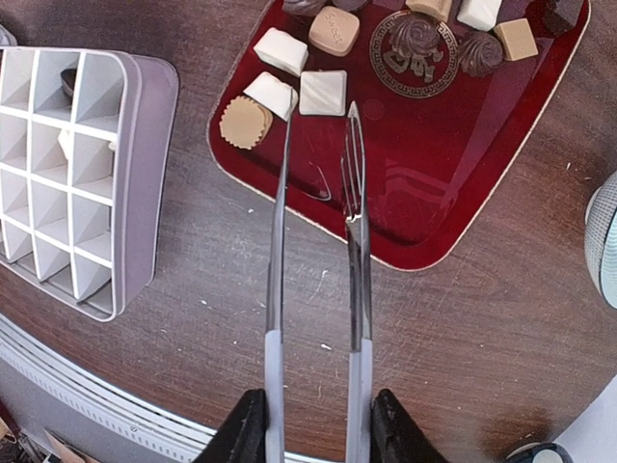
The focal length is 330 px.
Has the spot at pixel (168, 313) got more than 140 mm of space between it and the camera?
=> yes
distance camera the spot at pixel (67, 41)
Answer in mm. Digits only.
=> 179
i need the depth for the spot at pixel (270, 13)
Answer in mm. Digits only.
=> 153
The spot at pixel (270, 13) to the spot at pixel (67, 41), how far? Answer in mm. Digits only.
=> 176
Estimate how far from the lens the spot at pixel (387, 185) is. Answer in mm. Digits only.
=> 202
